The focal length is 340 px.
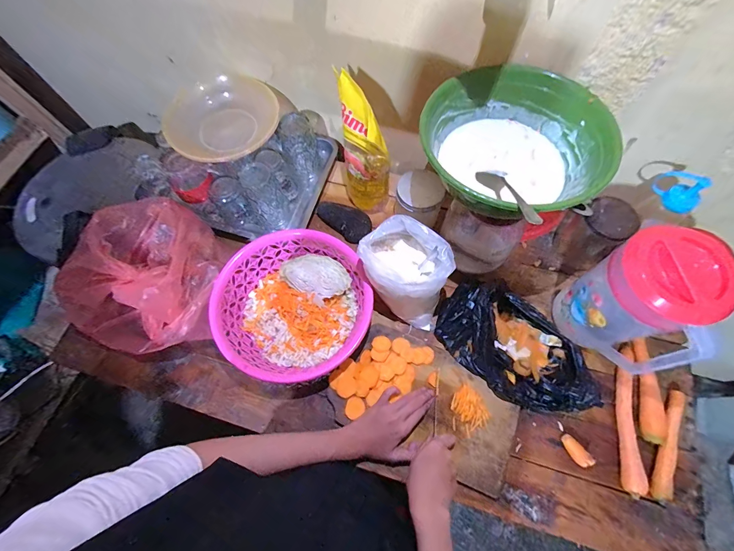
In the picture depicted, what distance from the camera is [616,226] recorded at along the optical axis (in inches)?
21.85

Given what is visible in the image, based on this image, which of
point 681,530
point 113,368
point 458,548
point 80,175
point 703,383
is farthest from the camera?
point 703,383

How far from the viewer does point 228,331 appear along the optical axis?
558mm

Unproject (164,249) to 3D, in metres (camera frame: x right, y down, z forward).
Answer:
(-0.354, -0.046, 0.586)

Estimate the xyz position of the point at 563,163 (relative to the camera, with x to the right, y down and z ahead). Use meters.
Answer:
(0.288, -0.163, 0.491)

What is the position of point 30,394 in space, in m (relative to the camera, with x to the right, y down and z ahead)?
(-1.161, 0.410, 1.155)

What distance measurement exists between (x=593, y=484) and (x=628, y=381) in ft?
0.574

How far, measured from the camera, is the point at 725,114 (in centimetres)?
48.7

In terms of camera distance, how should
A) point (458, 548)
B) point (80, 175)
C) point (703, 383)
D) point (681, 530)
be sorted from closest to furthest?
point (681, 530), point (80, 175), point (458, 548), point (703, 383)

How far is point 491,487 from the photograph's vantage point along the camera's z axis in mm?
497

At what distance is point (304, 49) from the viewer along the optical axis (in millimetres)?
611

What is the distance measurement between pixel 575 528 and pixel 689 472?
7.85 inches

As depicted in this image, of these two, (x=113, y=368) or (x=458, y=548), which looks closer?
(x=113, y=368)

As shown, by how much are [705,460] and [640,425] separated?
1142mm

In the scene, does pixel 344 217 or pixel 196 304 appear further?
pixel 344 217

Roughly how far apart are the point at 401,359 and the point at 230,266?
0.339 metres

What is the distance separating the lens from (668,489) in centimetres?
49.0

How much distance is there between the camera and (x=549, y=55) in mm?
491

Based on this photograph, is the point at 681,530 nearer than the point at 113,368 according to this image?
Yes

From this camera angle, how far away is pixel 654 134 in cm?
54.0

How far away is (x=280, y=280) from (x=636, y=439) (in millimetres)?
647

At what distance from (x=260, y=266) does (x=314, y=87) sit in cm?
36.5

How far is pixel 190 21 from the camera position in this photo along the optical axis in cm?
92.9
